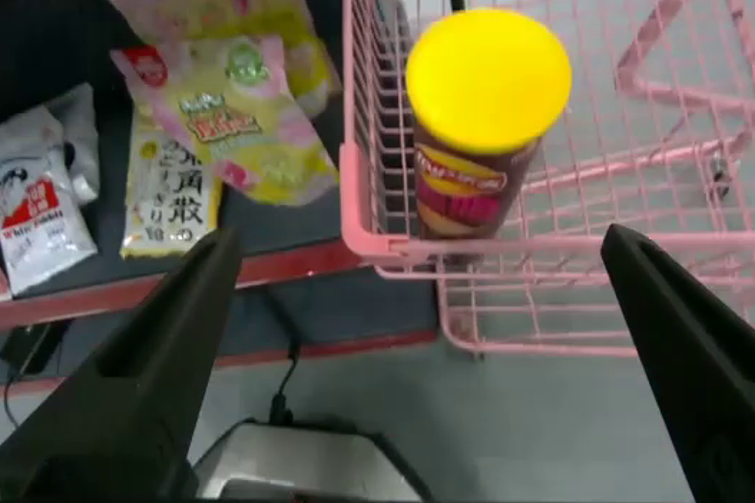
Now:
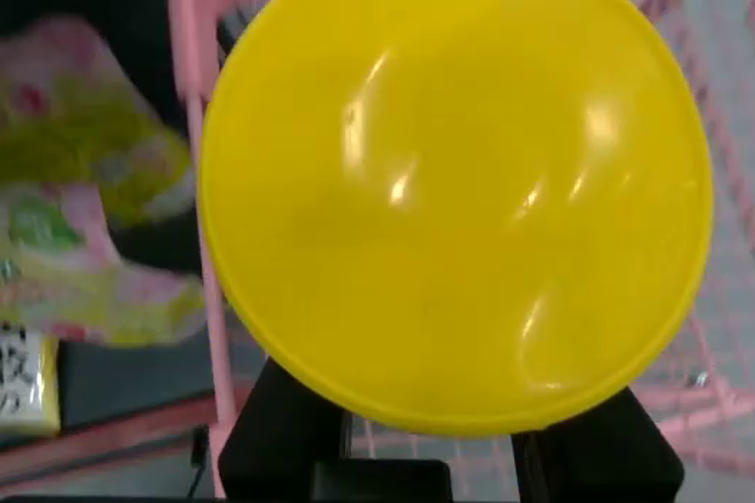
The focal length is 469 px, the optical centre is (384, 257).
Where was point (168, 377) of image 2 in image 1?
[291, 230]
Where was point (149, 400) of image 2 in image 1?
[277, 245]
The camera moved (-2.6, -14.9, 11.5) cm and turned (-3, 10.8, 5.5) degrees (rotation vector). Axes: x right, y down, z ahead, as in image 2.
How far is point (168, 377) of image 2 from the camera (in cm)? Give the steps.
Match in image 1: (291, 230)
Lens distortion: small
With the camera's turn undone = (291, 230) rotated by (3, -10.8, -5.5) degrees = (190, 217)
Shift in y = 217 − 377 = -160 px
Pixels from centre = 217 − 257 = -40 px
Depth = (focal length × move down − pixels from centre × move ahead) / shift = (469 × (-14.9) − (-40) × 11.5) / (-160) = (-6988.1 − (-460)) / (-160) = -6528.1 / (-160) = 40.8 cm
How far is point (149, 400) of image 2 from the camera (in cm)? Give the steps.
Match in image 1: (277, 245)
Lens distortion: small
With the camera's turn undone = (277, 245) rotated by (3, -10.8, -5.5) degrees = (176, 234)
Shift in y = 234 − 400 = -166 px
Pixels from centre = 234 − 257 = -23 px
Depth = (focal length × move down − pixels from centre × move ahead) / shift = (469 × (-14.9) − (-23) × 11.5) / (-166) = (-6988.1 − (-264.5)) / (-166) = -6723.6 / (-166) = 40.5 cm
